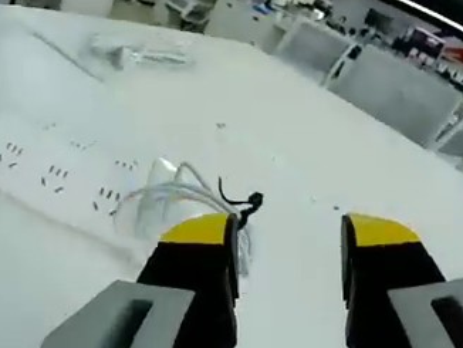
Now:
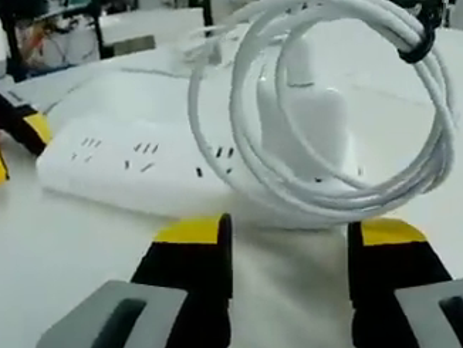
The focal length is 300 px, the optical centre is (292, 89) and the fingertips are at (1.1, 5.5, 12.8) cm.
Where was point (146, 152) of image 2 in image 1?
[58, 175]
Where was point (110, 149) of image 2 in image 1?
[28, 160]
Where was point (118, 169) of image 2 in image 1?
[36, 183]
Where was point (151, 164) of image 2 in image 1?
[61, 187]
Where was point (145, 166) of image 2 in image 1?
[57, 188]
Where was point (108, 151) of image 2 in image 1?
[27, 161]
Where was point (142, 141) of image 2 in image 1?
[55, 164]
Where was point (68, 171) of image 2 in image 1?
out of view
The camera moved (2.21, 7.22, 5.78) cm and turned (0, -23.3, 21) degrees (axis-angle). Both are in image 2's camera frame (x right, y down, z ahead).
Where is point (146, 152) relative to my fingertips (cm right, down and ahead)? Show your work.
In image 1: (58, 175)
Lens distortion: too large to triangulate
Estimated depth ≈ 15.6 cm
Right of the camera ≈ -8.4 cm
Down from the camera ≈ 3.7 cm
Offset = (right, down, depth) - fingertips = (-8.4, 3.7, 15.6) - (1.1, 5.5, 12.8) = (-9.5, -1.8, 2.8) cm
Is that point where the fingertips would close? no
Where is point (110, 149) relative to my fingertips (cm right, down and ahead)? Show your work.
In image 1: (28, 160)
Lens distortion: too large to triangulate
Estimated depth ≈ 15.8 cm
Right of the camera ≈ -11.3 cm
Down from the camera ≈ 3.7 cm
Offset = (right, down, depth) - fingertips = (-11.3, 3.7, 15.8) - (1.1, 5.5, 12.8) = (-12.4, -1.8, 3.0) cm
Is that point where the fingertips would close? no
